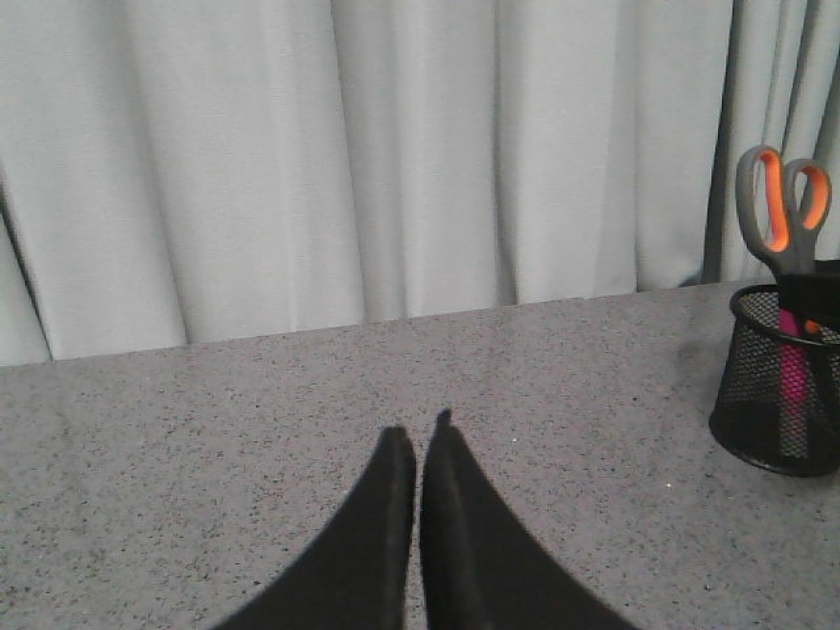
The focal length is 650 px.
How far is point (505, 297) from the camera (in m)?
0.656
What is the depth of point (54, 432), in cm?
45.3
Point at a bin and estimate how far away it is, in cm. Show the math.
Position in the image: (780, 381)
Opposite edges: (774, 285), (774, 470)
Apparent size = 470 − 285 = 185 px
Actual size ≈ 12.3 cm
Distance from the camera = focal length × actual size / apparent size = 650 × 12.3 / 185 = 43.2 cm
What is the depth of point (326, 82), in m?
0.495
